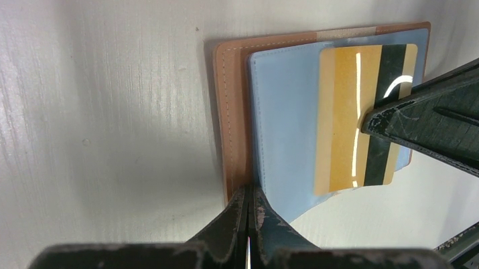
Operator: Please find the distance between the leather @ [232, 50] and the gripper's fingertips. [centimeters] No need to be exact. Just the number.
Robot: 7
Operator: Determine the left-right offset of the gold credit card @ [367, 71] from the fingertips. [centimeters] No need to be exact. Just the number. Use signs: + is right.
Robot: 6
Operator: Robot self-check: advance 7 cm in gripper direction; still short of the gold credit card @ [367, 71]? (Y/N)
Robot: N
